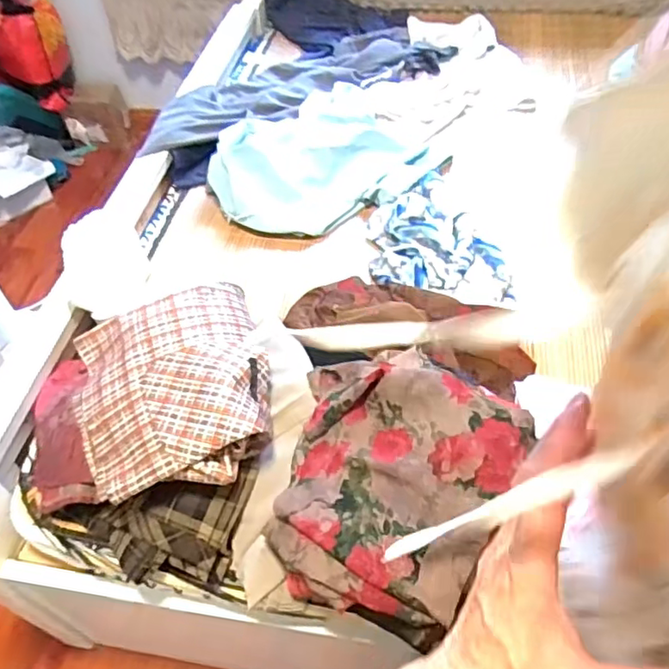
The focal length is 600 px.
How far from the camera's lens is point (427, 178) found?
1101 mm

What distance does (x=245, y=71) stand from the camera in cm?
144.7

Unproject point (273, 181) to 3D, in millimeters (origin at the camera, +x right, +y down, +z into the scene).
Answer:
(-109, -273, 1071)

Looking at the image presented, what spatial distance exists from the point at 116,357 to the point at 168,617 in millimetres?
524

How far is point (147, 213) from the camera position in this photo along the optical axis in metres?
1.06

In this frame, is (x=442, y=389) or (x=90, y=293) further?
(x=90, y=293)

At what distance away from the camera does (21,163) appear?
5.778ft

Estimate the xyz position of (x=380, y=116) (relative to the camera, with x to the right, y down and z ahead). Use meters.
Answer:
(0.096, -0.452, 1.249)

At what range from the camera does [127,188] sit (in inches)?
40.89

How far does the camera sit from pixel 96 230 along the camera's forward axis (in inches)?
38.25

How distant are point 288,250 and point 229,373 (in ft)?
1.31

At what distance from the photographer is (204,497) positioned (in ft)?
2.23

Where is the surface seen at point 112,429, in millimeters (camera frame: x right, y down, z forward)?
(-253, 108, 681)

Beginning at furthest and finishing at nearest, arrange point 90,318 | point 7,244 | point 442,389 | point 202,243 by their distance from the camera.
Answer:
point 7,244, point 202,243, point 90,318, point 442,389

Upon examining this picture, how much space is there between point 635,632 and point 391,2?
162.7 cm

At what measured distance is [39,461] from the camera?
29.45 inches

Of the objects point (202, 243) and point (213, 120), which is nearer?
point (202, 243)

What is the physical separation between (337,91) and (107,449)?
903mm

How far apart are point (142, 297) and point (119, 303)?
4.4 cm

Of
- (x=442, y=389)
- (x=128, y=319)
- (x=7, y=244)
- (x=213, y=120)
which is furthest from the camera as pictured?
(x=7, y=244)

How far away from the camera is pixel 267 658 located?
3.297 ft

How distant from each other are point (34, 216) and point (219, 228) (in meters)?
0.98

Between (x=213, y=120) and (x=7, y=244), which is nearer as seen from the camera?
(x=213, y=120)
